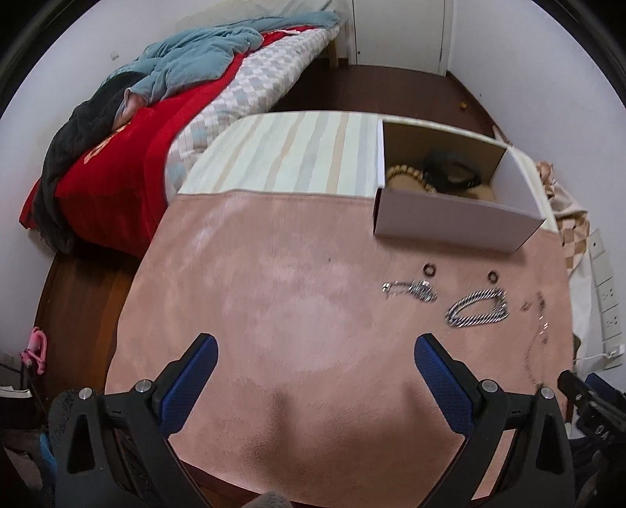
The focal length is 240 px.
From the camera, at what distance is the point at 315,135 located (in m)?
0.339

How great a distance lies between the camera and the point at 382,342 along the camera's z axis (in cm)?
19.6

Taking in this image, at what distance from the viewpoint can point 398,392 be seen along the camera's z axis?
0.174 meters

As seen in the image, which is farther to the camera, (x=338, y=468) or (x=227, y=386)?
(x=227, y=386)

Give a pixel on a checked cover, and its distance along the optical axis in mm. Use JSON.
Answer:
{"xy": [270, 74], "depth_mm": 518}

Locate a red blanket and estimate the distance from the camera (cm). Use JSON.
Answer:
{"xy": [129, 164], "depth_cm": 32.9}

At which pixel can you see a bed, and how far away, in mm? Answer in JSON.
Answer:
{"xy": [219, 106], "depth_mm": 405}

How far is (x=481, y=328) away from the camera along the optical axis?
0.613 ft

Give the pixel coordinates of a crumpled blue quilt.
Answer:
(204, 51)

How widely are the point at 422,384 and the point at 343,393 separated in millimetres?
69

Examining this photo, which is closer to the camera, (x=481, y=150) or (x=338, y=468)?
(x=338, y=468)

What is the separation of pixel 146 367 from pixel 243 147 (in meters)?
0.345

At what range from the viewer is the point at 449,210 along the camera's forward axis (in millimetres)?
185

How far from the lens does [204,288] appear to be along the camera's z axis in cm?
23.7

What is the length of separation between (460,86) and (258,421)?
7.675 feet

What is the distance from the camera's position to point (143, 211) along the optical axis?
391 mm

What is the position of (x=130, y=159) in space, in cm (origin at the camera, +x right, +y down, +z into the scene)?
(-35.4, -20.5, 32.8)

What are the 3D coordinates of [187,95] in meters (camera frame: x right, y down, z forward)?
(-0.311, -0.416, 0.417)

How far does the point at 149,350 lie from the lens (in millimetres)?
208

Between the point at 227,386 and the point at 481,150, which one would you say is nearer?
the point at 227,386

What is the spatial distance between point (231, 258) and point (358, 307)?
0.143 meters
